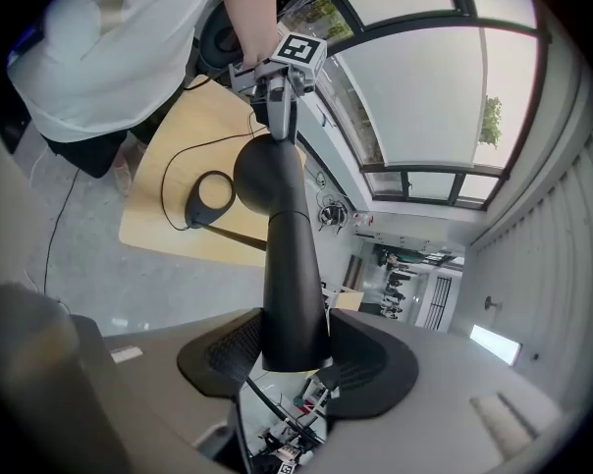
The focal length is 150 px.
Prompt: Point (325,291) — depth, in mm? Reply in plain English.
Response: The estimated depth of point (325,291) from the camera is 1409 mm.

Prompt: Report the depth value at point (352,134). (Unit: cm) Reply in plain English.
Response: Point (352,134) is at a depth of 169.7 cm.

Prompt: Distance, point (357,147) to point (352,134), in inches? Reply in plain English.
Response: Taking depth into account, point (357,147) and point (352,134) are 9.0 in apart.

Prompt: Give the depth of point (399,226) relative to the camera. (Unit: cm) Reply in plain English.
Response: In camera coordinates, point (399,226) has a depth of 231.2 cm.

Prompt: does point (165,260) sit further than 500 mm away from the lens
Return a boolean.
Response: true

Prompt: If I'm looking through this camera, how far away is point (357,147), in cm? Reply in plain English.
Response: The range from the camera to point (357,147) is 186.9 cm.

